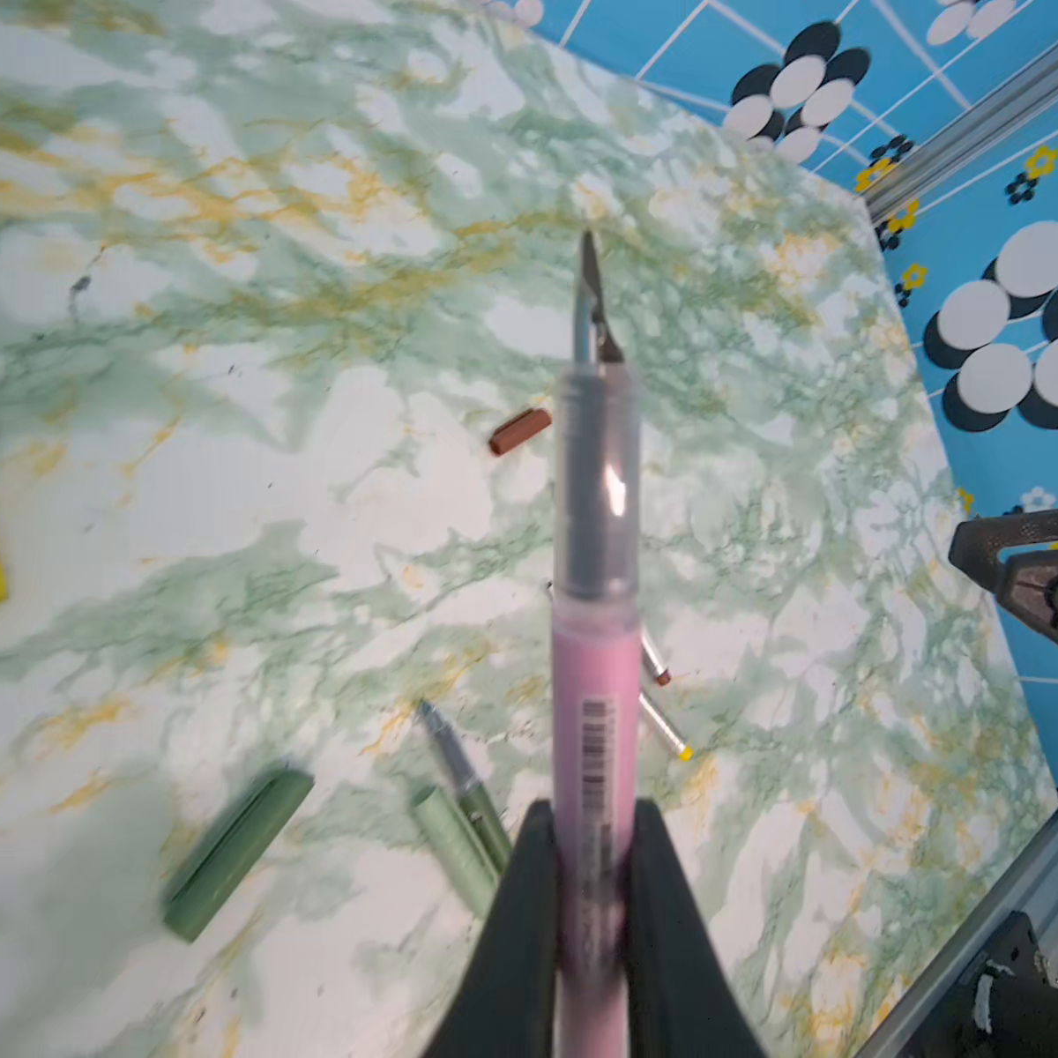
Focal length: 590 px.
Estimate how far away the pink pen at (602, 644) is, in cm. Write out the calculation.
True size: about 1.2 cm
Opposite edges: (550, 644), (644, 644)
Apparent size = 644 - 550 = 94 px
Depth = focal length * true size / apparent size = 590 * 1.2 / 94 = 7.5 cm
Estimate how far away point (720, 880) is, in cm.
34.9
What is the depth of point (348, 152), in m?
0.34
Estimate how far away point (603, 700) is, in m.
0.07
